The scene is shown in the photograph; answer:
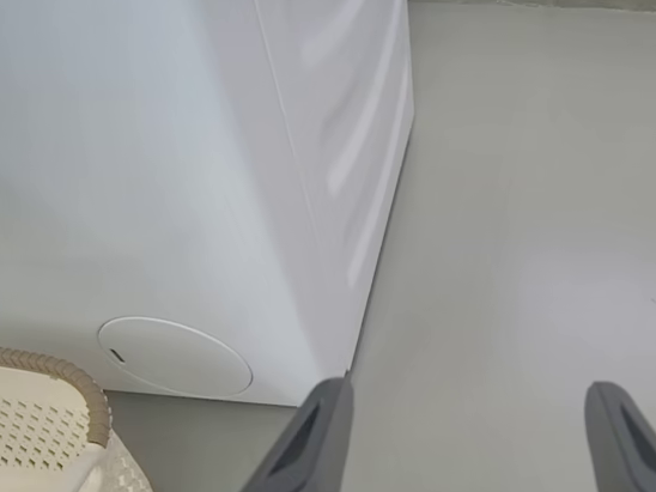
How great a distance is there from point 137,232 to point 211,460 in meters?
0.205

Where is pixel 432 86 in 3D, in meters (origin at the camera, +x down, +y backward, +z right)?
(-0.202, -0.760, 0.136)

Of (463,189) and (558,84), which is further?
(558,84)

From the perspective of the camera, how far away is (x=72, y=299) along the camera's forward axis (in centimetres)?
40.0

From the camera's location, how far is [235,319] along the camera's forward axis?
1.238 ft

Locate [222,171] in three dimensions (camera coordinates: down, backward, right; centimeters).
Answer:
(-3.3, -28.7, -4.6)

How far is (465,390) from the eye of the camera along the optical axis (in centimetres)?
44.9

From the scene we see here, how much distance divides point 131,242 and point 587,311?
35.7cm

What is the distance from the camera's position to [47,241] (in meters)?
0.359

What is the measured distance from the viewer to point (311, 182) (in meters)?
0.365

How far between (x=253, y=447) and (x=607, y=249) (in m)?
0.359

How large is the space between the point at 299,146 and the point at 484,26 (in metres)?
0.623

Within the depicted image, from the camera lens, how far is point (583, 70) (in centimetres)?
73.6

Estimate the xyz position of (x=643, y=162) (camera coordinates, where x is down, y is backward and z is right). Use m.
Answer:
(-0.094, -0.597, 0.341)

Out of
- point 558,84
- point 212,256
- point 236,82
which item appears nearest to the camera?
point 236,82

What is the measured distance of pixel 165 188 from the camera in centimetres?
30.5

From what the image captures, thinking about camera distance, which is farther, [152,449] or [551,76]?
[551,76]

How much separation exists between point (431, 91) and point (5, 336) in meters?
0.530

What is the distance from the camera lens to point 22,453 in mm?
460

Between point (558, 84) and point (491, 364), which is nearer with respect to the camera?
point (491, 364)

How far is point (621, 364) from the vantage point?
0.433m

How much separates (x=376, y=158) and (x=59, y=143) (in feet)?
0.916

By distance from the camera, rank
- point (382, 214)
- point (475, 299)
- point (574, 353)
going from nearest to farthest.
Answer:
point (574, 353), point (475, 299), point (382, 214)
